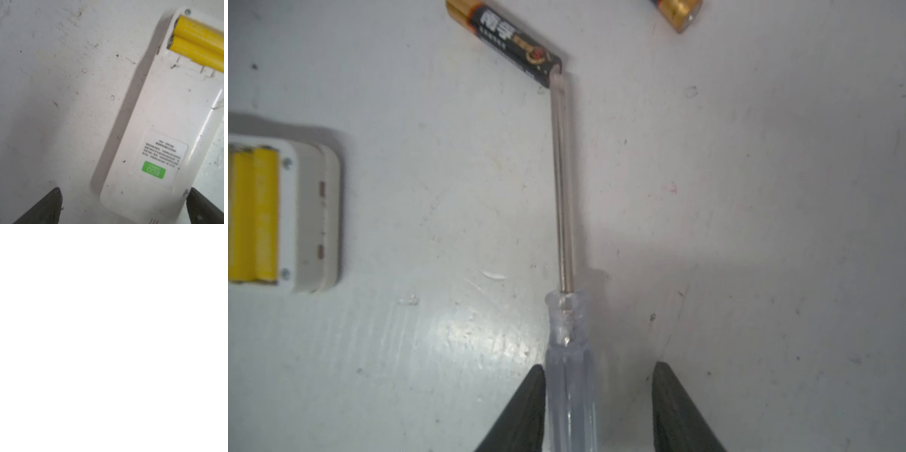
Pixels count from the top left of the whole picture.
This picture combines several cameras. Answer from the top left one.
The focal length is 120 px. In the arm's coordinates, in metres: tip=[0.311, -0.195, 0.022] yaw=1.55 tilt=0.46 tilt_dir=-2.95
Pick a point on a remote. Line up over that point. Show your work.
Remote: at (161, 120)
Going straight down, the gripper lands at: (119, 193)
Offset right in the image ~ 0.029 m
Offset up in the image ~ 0.052 m
Image right, in the arm's axes = (cos(yaw), sin(yaw)) = (cos(1.55), sin(1.55)) = (0.021, 1.000)
Image up, in the arm's axes = (-sin(yaw), cos(yaw)) = (-1.000, 0.021)
Move = offset right * image right + offset up * image up = 0.029 * (0.021, 1.000) + 0.052 * (-1.000, 0.021) = (-0.051, 0.030) m
Goal = tip + move = (0.311, -0.195) + (-0.051, 0.030) = (0.260, -0.165) m
Length of the move = sqrt((-0.051)**2 + 0.030**2) = 0.059 m
Lined up already (within 0.02 m)? 0.059 >= 0.02, so no
